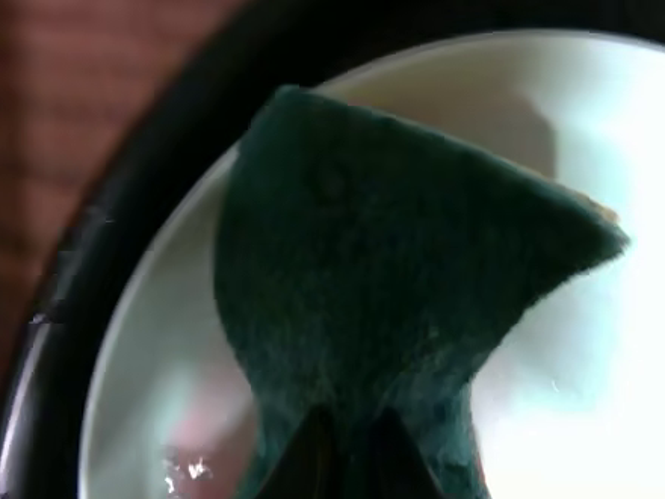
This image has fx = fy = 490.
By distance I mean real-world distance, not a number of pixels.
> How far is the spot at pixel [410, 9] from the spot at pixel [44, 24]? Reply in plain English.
approx 3.4 inches
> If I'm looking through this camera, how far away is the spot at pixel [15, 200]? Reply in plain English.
I'd say 4.7 inches.
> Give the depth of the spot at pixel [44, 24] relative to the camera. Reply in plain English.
4.6 inches from the camera.
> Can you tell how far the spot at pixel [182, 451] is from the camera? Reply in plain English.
Close to 4.7 inches.
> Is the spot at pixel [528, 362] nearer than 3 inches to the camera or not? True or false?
false
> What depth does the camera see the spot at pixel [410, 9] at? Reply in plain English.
The spot at pixel [410, 9] sits about 4.4 inches away.
